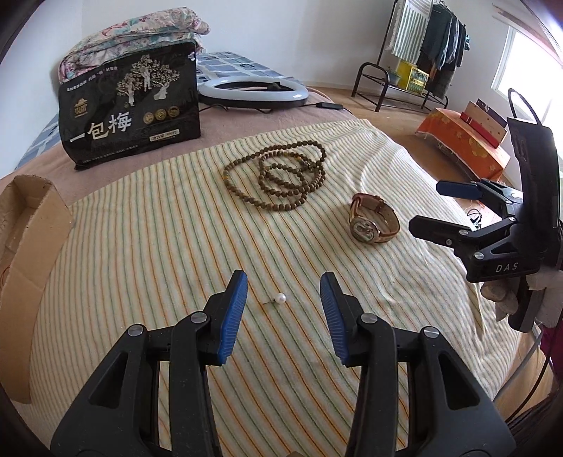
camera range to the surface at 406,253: 212 mm
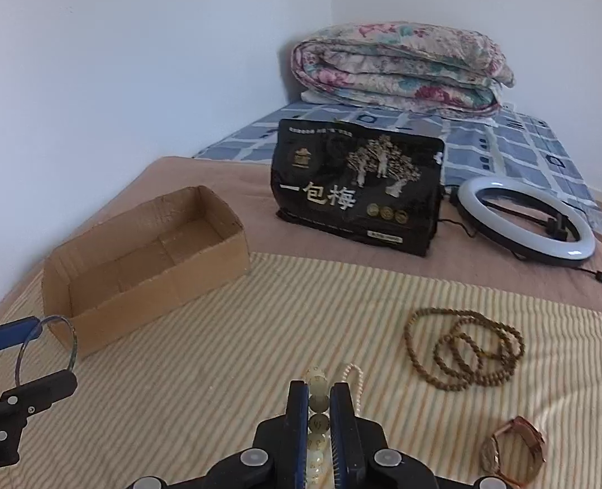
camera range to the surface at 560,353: 278 mm
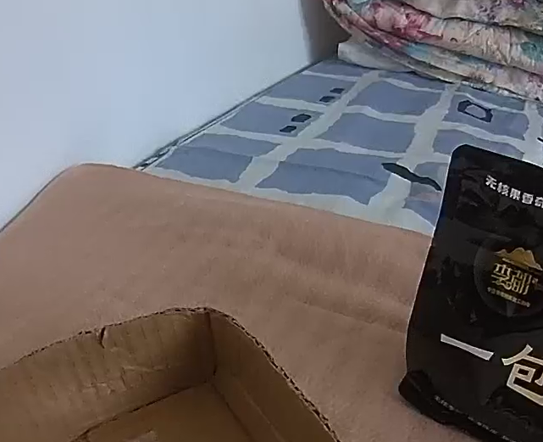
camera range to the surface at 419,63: 943 mm
